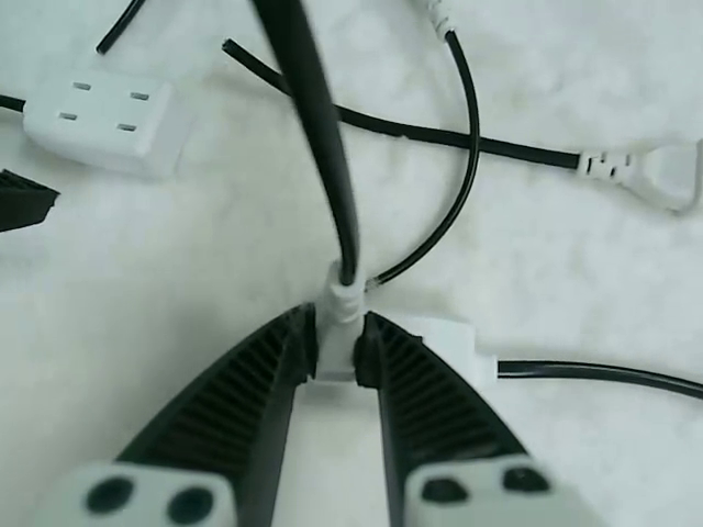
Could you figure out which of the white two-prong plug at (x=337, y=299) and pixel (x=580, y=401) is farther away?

pixel (x=580, y=401)

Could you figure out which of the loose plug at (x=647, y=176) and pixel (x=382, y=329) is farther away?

loose plug at (x=647, y=176)

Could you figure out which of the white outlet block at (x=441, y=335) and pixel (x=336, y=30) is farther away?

pixel (x=336, y=30)

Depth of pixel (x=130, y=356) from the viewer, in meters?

0.158

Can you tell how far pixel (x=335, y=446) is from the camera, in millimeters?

150

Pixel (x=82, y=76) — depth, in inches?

6.4

